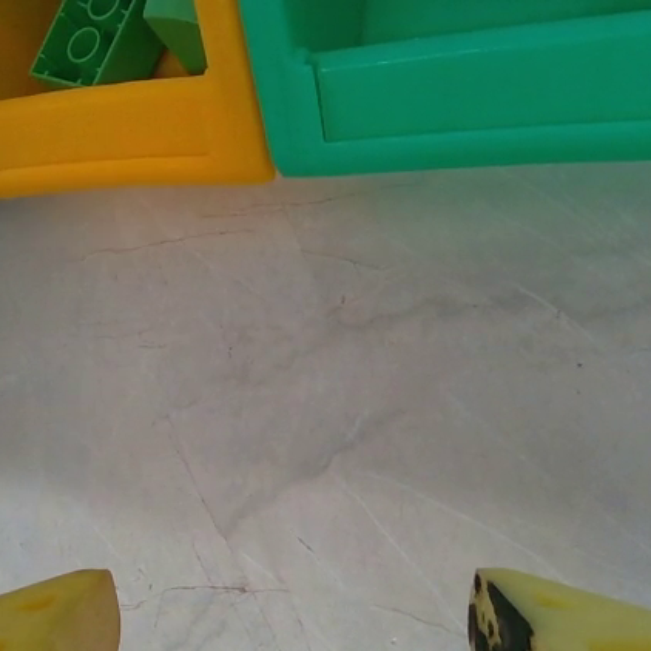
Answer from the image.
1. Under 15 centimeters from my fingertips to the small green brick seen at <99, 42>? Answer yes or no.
no
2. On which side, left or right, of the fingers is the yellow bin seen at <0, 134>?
left
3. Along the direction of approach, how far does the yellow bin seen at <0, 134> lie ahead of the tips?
14 centimeters
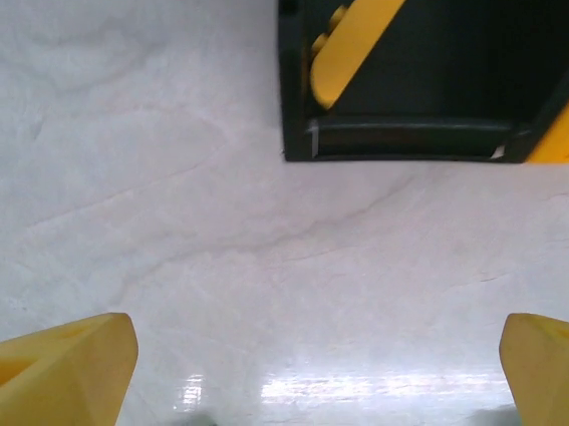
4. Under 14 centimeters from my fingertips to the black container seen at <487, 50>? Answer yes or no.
no
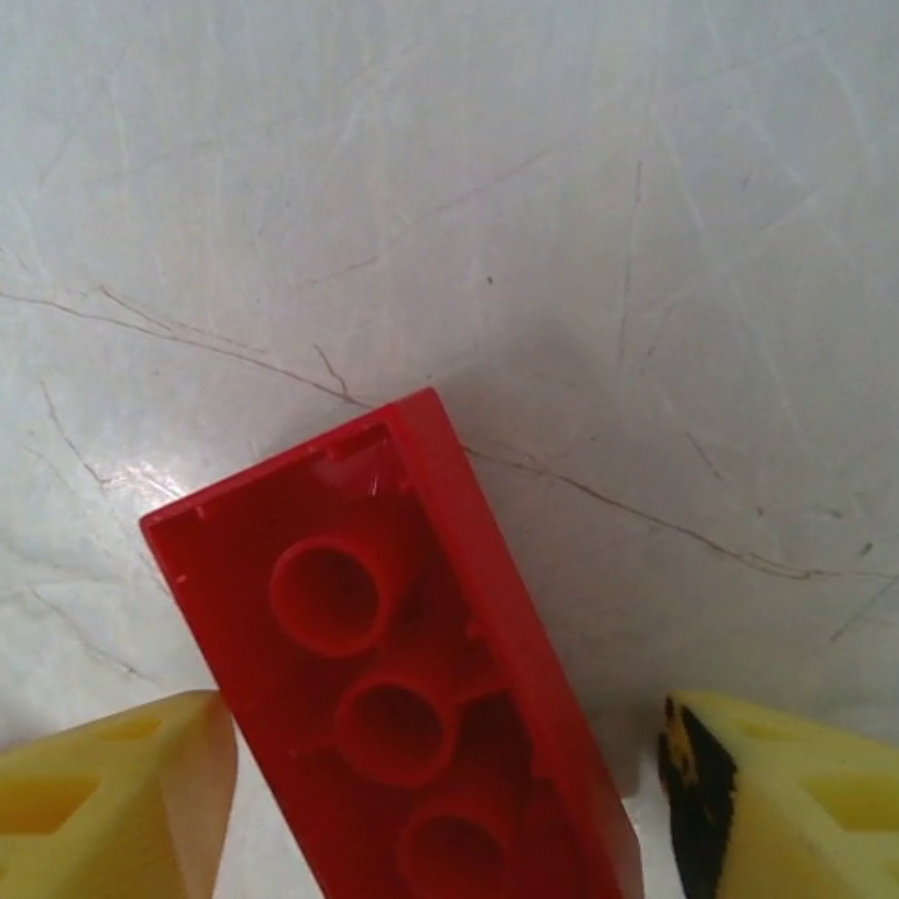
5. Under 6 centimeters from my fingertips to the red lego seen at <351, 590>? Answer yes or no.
yes
